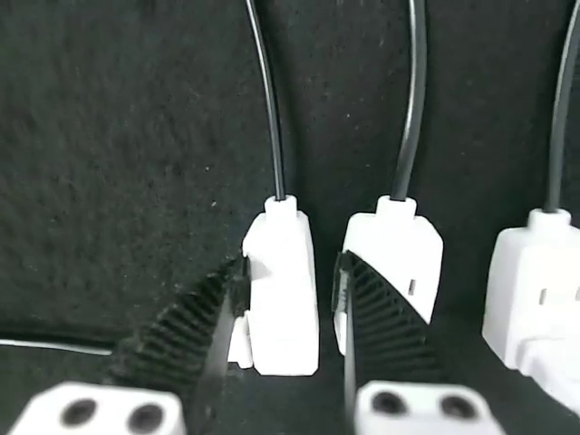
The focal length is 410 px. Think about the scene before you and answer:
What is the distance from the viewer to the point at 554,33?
126 mm

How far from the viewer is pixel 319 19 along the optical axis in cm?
12.3

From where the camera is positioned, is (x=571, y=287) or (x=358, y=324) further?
(x=571, y=287)

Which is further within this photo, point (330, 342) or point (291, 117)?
point (330, 342)

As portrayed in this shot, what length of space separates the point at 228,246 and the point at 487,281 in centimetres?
9.7

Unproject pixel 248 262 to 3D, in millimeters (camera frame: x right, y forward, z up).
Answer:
(-11, 125, -15)

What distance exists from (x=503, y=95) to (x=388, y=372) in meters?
0.10

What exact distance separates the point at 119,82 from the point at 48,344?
10.3 cm

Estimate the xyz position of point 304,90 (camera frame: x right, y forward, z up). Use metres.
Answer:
(0.006, 0.129, 0.038)

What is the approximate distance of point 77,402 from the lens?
0.07m

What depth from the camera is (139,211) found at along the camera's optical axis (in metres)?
0.14

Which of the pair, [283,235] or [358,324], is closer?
[358,324]

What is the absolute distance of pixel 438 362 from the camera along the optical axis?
87mm

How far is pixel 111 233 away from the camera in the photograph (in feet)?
0.46

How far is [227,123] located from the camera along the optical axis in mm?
131

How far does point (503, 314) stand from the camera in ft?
0.47

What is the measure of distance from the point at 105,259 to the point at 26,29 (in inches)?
2.96

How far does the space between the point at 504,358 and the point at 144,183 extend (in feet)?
0.46

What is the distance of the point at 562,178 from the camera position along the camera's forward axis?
0.14 m

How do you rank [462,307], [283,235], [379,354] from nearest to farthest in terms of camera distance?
[379,354], [283,235], [462,307]

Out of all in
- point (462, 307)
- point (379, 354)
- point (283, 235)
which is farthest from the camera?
point (462, 307)

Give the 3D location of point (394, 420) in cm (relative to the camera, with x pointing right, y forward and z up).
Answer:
(1.9, 7.1, -3.6)

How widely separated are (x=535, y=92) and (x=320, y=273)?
3.64 inches
